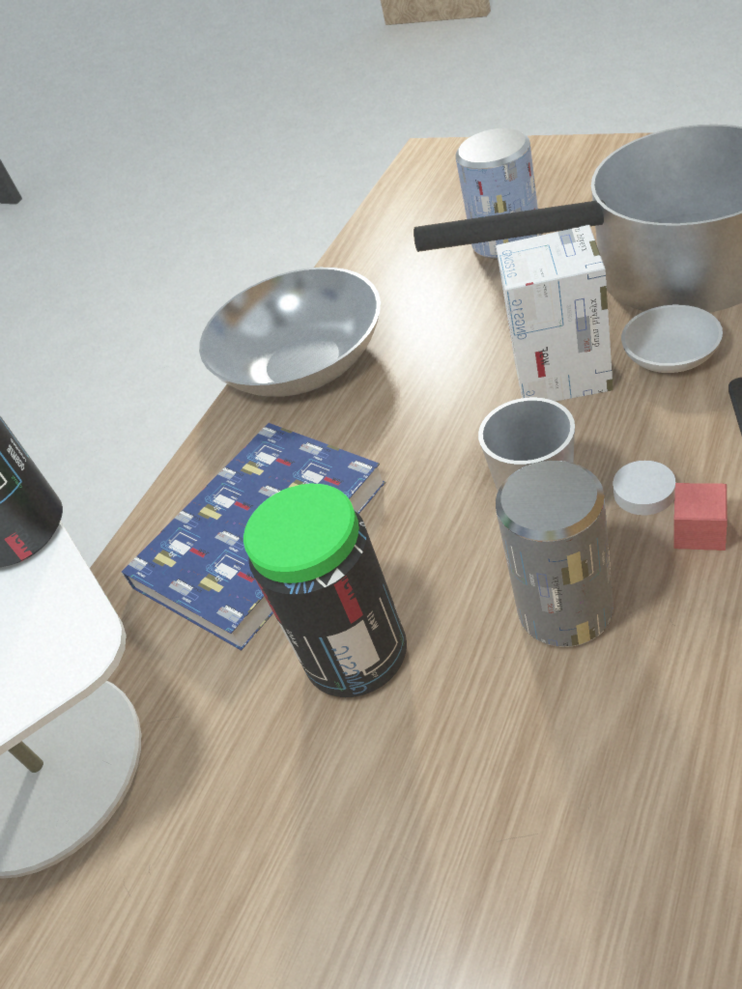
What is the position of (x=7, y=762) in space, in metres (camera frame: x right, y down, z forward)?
(-0.263, 0.194, 0.657)

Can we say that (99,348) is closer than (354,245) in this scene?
No

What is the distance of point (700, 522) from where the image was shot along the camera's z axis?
24.65 inches

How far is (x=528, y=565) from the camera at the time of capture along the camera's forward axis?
1.843 ft

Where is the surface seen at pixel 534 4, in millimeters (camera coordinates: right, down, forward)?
(603, -1805, 3345)

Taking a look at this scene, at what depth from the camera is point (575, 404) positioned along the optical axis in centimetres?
78.0

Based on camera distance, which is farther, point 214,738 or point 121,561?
point 121,561

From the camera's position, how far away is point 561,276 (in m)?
0.698

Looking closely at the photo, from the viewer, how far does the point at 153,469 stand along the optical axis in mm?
2044

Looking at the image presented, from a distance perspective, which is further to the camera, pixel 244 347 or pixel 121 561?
pixel 244 347

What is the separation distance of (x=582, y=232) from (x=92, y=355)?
76.20 inches

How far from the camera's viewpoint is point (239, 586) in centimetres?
69.8

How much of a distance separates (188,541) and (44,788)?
0.705 ft

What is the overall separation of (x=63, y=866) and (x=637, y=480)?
48.7cm

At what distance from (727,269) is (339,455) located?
37.3cm

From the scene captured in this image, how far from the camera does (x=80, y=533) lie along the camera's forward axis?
195.6cm

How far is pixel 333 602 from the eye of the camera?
55.3 centimetres
